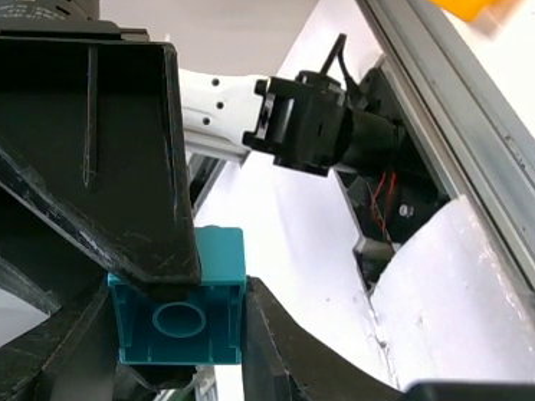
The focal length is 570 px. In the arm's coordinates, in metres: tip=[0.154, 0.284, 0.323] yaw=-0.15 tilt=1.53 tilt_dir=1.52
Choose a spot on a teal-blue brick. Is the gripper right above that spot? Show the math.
Teal-blue brick: at (194, 331)
Where the gripper would land: right of the image
Error right in the image ≈ 0.006 m, ignoring height (the point only appears left of the landing spot because of the viewpoint)
Error up in the image ≈ -0.015 m
Image right, in the arm's axes = (cos(yaw), sin(yaw)) = (cos(-0.15), sin(-0.15)) = (0.989, -0.149)
Image up, in the arm's axes = (-sin(yaw), cos(yaw)) = (0.149, 0.989)
Move = error right * image right + error up * image up = 0.006 * (0.989, -0.149) + (-0.015) * (0.149, 0.989) = (0.004, -0.016) m
Target = tip + move = (0.154, 0.284) + (0.004, -0.016) = (0.158, 0.268) m
Distance to move = sqrt(0.004^2 + (-0.016)^2) = 0.016 m
Lined up (within 0.02 m)? 0.016 < 0.02, so yes
